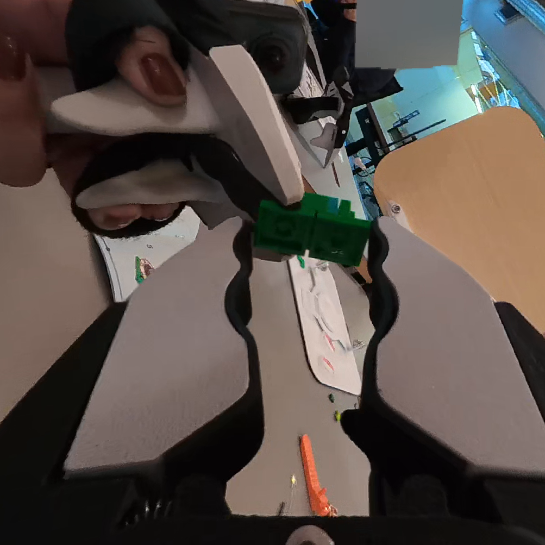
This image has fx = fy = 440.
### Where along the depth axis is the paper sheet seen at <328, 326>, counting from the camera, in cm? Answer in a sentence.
The range from the camera to the paper sheet seen at <328, 326> is 63.3 cm.

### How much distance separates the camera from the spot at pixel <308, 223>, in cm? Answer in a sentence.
The z-distance from the camera to the spot at pixel <308, 223> is 12.3 cm.

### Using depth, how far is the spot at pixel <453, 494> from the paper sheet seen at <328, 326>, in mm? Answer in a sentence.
The spot at pixel <453, 494> and the paper sheet seen at <328, 326> sit about 573 mm from each other.

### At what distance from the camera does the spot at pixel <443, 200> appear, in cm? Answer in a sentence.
In this image, the depth of the spot at pixel <443, 200> is roughly 56.2 cm.

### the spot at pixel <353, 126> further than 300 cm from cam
Yes

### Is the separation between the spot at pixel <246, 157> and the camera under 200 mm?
Yes

